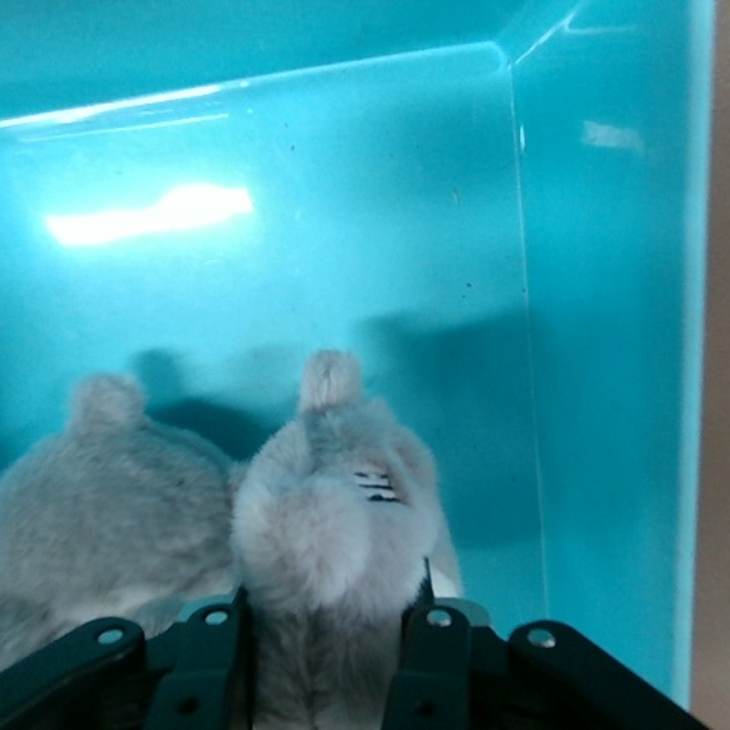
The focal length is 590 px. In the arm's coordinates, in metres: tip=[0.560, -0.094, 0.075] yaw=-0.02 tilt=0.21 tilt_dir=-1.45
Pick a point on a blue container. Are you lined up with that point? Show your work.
Blue container: pixel (183, 193)
Where the gripper would land: (347, 466)
Offset right in the picture ≈ -0.053 m
Offset up in the picture ≈ 0.108 m
Picture right, in the arm's axes = (cos(yaw), sin(yaw)) = (cos(-0.02), sin(-0.02)) = (1.000, -0.020)
Picture up, in the arm's axes = (-sin(yaw), cos(yaw)) = (0.020, 1.000)
Move = offset right × picture right + offset up × picture up = -0.053 × (1.000, -0.020) + 0.108 × (0.020, 1.000) = (-0.051, 0.109) m
Target = tip + move = (0.560, -0.094) + (-0.051, 0.109) = (0.509, 0.015) m
Distance to move = √((-0.051)² + 0.109²) = 0.120 m
Lined up (within 0.02 m)? 0.120 ≥ 0.02, so no
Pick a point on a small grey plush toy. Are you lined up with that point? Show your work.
Small grey plush toy: pixel (105, 523)
Where the gripper would land: (347, 466)
Offset right in the picture ≈ -0.071 m
Offset up in the picture ≈ 0.014 m (measured parallel to the ground, though from here the point appears below the landing spot)
Picture right, in the arm's axes = (cos(yaw), sin(yaw)) = (cos(-0.02), sin(-0.02)) = (1.000, -0.020)
Picture up, in the arm's axes = (-sin(yaw), cos(yaw)) = (0.020, 1.000)
Move = offset right × picture right + offset up × picture up = -0.071 × (1.000, -0.020) + 0.014 × (0.020, 1.000) = (-0.071, 0.015) m
Target = tip + move = (0.560, -0.094) + (-0.071, 0.015) = (0.489, -0.079) m
Distance to move = √((-0.071)² + 0.015²) = 0.073 m
Lined up (within 0.02 m)? 0.073 ≥ 0.02, so no
